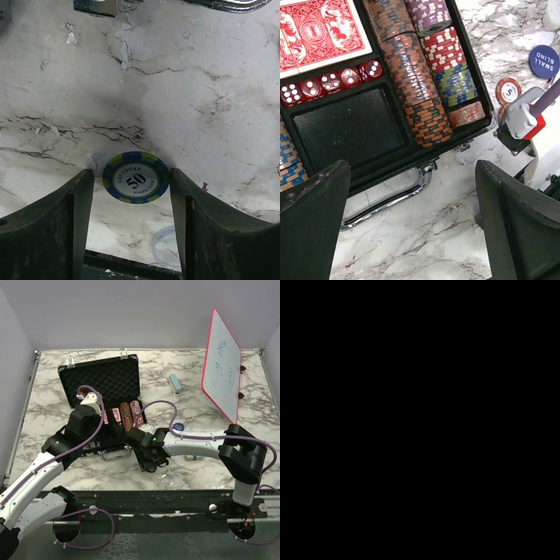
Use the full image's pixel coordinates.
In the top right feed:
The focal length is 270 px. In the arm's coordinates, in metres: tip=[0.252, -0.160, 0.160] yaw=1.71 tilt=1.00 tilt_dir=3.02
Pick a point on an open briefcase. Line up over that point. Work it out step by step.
Open briefcase: pixel (347, 125)
Where the gripper would land: (369, 161)
Offset right in the image ≈ -0.020 m
Offset up in the image ≈ 0.035 m
Image right, in the arm's axes = (cos(yaw), sin(yaw)) = (cos(1.71), sin(1.71)) = (-0.139, 0.990)
Image up, in the arm's axes = (-sin(yaw), cos(yaw)) = (-0.990, -0.139)
Move = offset right · image right + offset up · image up = -0.020 · (-0.139, 0.990) + 0.035 · (-0.990, -0.139) = (-0.032, -0.025) m
Goal = tip + move = (0.252, -0.160) + (-0.032, -0.025) = (0.220, -0.185) m
Length of the move = √((-0.032)² + (-0.025)²) = 0.041 m
Lined up before moving (within 0.02 m)? 0.041 ≥ 0.02, so no
